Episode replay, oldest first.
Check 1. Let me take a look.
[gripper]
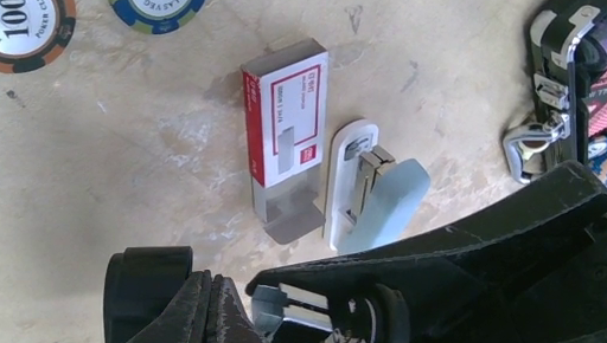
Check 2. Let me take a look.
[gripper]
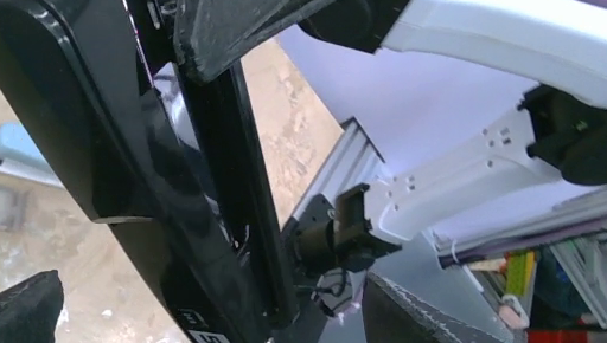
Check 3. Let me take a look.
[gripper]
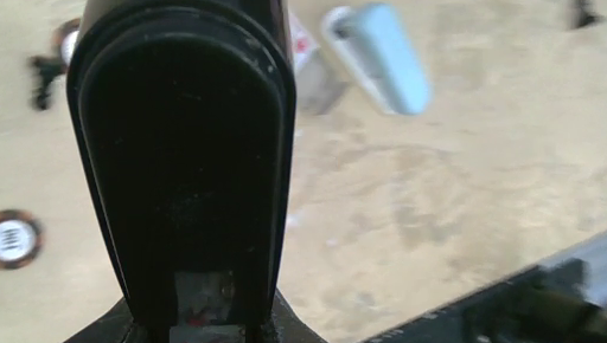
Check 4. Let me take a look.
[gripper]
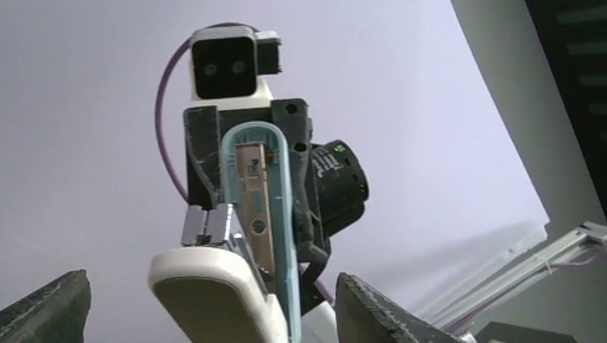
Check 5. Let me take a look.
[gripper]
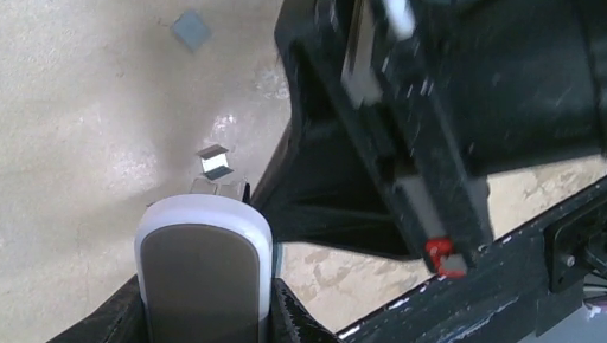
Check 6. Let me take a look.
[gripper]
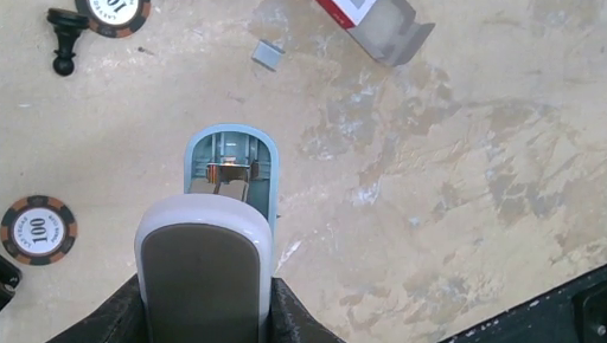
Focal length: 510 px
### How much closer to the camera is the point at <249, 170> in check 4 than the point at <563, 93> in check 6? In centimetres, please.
21.6 centimetres.

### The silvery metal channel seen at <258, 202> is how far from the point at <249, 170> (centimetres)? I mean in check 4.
Approximately 1.4 centimetres.

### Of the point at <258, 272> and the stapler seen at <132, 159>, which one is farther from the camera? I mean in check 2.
The point at <258, 272>.

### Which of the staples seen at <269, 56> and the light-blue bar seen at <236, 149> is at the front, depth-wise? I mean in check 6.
The light-blue bar.

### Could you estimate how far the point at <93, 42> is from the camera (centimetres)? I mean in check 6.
Approximately 26.6 centimetres.

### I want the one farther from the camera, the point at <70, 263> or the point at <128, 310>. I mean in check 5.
The point at <70, 263>.

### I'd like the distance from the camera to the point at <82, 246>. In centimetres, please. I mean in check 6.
Approximately 27.7 centimetres.

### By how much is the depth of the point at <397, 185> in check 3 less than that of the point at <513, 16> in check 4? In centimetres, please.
226.7 centimetres.

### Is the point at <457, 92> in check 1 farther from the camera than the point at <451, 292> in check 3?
No.

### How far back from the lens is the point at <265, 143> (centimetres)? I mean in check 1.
Approximately 24.5 centimetres.

